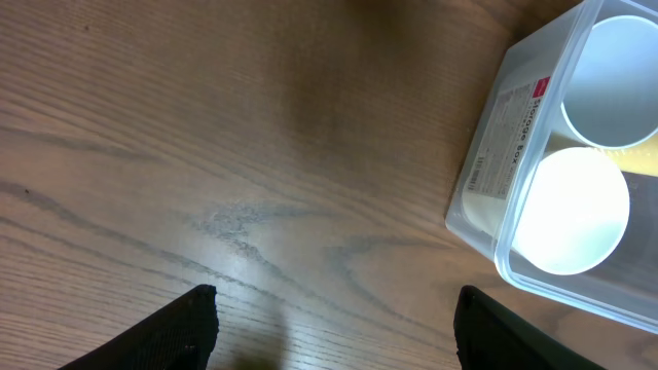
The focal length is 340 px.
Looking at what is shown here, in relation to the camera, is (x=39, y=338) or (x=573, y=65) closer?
(x=573, y=65)

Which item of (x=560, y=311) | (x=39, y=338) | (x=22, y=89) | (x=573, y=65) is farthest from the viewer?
(x=560, y=311)

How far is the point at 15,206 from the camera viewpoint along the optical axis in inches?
9.60

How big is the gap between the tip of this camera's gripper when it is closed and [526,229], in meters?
0.155

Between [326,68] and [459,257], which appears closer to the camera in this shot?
[326,68]

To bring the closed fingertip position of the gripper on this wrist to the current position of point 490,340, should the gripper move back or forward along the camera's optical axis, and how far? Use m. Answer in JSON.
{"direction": "back", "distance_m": 0.021}

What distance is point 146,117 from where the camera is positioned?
0.248 m

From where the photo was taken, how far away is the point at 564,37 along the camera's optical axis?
0.195m

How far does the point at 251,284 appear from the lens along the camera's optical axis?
10.64 inches

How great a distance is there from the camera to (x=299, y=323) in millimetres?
279

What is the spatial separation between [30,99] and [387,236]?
0.285 metres

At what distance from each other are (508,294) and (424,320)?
0.081 m

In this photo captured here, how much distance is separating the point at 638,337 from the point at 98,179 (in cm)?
49.9

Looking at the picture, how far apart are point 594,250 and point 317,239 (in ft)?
0.618

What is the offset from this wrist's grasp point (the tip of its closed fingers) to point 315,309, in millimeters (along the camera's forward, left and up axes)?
(184, 16, -68)

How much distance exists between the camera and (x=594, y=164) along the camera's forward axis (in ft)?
0.653

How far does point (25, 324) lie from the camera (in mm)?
254

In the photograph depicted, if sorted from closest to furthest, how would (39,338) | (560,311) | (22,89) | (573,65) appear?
(573,65) < (22,89) < (39,338) < (560,311)

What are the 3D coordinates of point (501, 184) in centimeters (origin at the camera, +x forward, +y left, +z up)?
(20.3, -10.1, 0.2)

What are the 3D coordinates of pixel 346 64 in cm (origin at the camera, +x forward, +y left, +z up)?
(26.1, -0.9, 9.6)

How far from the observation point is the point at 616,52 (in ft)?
0.702

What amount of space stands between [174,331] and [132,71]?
0.767ft

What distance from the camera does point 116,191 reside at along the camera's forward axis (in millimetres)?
251

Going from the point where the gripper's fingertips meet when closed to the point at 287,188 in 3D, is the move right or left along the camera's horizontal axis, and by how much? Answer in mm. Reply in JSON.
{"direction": "left", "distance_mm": 37}

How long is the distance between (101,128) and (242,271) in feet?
0.492

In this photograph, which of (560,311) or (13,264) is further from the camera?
(560,311)

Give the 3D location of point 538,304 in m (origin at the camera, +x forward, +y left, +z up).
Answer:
(0.303, -0.185, -0.107)
